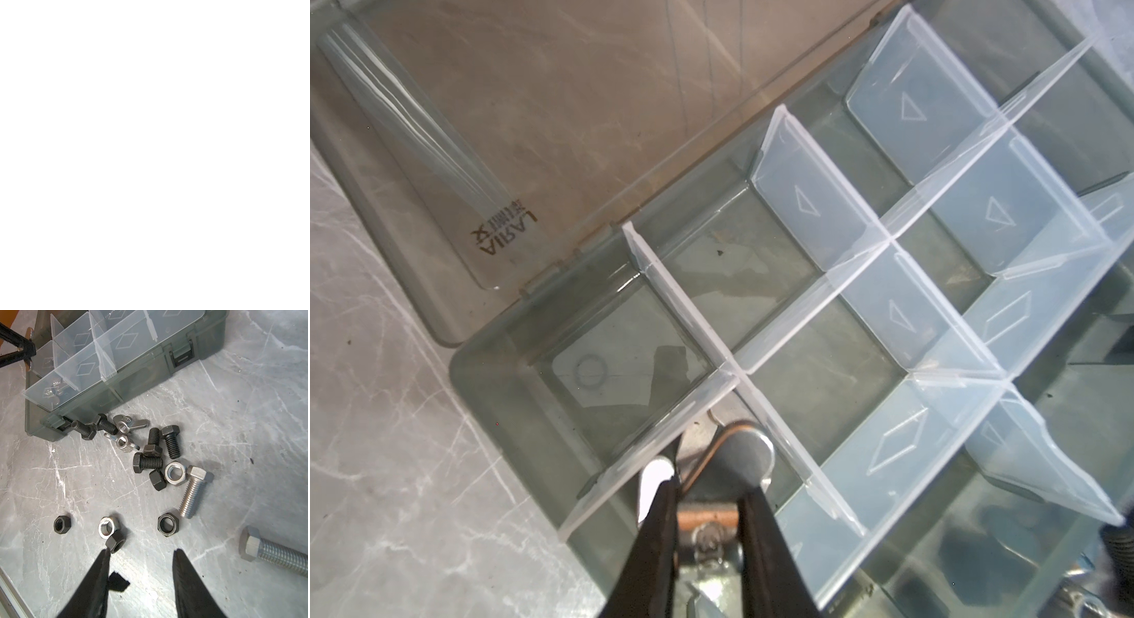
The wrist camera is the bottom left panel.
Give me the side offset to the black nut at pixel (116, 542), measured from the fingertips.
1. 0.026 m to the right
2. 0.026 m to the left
2.
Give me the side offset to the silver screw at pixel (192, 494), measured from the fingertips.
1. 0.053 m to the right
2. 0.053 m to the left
1.
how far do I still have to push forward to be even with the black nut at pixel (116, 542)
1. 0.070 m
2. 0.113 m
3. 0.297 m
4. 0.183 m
1.
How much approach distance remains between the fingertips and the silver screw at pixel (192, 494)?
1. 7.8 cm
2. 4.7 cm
1.
